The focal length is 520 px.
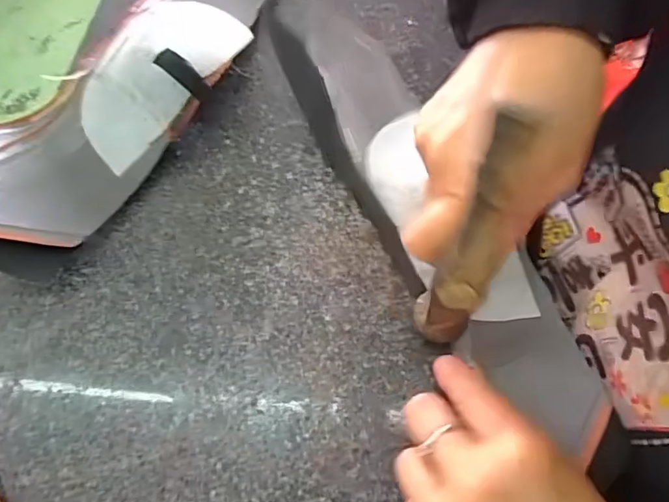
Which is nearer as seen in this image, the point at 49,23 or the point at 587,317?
the point at 587,317

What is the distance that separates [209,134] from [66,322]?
0.153 m

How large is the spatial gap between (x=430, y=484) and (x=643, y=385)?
0.113 m

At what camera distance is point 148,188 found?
0.347 metres

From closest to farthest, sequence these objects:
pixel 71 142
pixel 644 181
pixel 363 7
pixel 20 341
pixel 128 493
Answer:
1. pixel 644 181
2. pixel 128 493
3. pixel 20 341
4. pixel 71 142
5. pixel 363 7

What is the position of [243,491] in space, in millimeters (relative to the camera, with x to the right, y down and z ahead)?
(-44, 118, 256)

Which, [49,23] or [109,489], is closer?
[109,489]

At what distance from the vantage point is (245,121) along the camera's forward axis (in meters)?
0.369

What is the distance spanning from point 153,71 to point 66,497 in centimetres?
24.8

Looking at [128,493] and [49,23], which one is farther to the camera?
[49,23]

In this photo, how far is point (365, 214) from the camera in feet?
1.064

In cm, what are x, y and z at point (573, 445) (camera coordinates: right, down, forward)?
(11.4, 9.2, 24.3)

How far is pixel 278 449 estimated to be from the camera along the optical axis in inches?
10.40

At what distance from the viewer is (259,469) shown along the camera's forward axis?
0.852ft

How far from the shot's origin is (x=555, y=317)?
28.3 cm

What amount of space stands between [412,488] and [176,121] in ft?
0.855

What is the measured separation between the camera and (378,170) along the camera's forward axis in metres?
0.317

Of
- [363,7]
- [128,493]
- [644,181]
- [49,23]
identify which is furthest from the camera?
[49,23]

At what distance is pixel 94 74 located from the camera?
33.4 cm

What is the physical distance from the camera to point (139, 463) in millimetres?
266

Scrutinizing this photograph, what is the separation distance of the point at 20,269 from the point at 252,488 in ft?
0.606

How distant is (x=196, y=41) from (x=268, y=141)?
83 mm

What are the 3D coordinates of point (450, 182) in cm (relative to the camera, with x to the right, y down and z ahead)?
(4.9, -2.9, 21.5)
